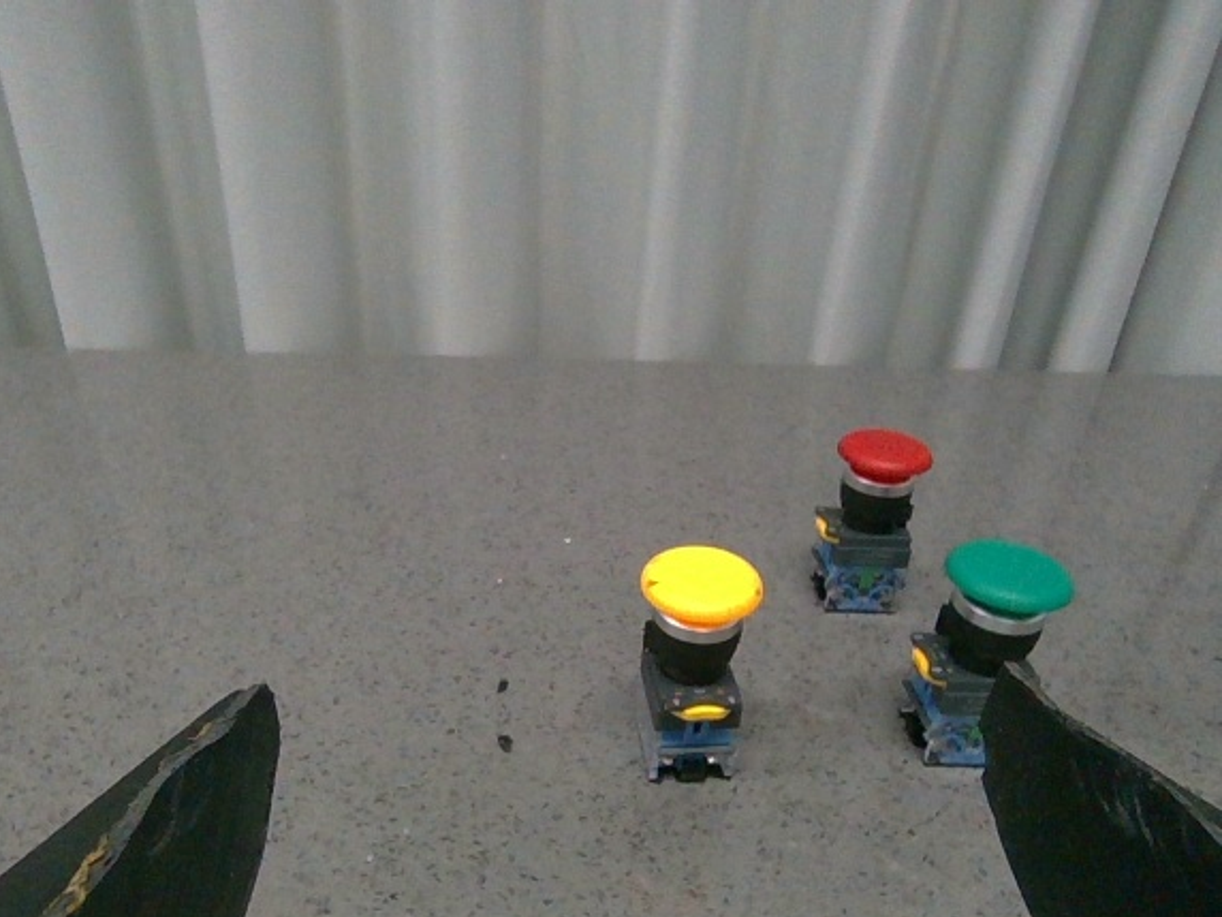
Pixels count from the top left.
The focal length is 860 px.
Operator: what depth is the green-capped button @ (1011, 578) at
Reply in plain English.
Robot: Looking through the camera, the green-capped button @ (1011, 578) is about 27.3 cm away.
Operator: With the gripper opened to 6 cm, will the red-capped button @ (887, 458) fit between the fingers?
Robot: yes
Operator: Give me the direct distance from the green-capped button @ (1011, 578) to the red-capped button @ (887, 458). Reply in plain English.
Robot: A straight line from the green-capped button @ (1011, 578) to the red-capped button @ (887, 458) would be 9.0 cm long.
